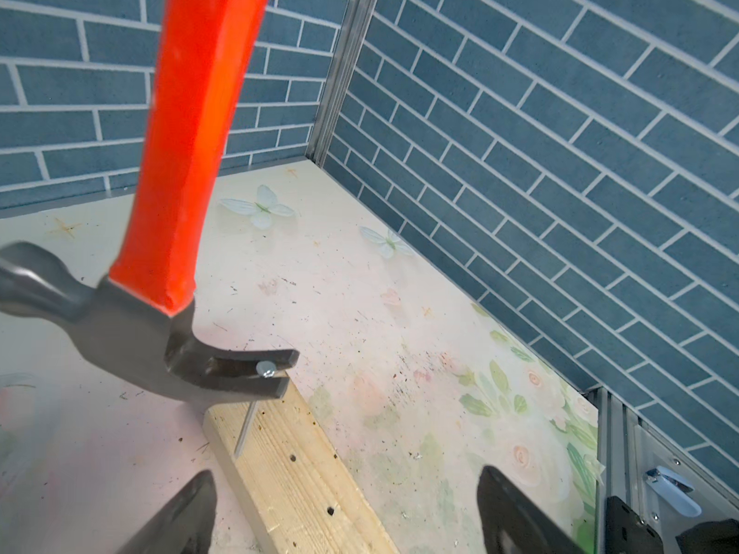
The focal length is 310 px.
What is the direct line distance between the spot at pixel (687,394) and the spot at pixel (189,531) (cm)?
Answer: about 73.2cm
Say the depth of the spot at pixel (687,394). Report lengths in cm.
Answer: about 53.1cm
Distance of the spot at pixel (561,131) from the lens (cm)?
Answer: about 49.4cm
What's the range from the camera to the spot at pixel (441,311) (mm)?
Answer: about 534mm
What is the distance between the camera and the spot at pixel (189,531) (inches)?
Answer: about 2.7in
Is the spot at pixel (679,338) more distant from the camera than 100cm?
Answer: no
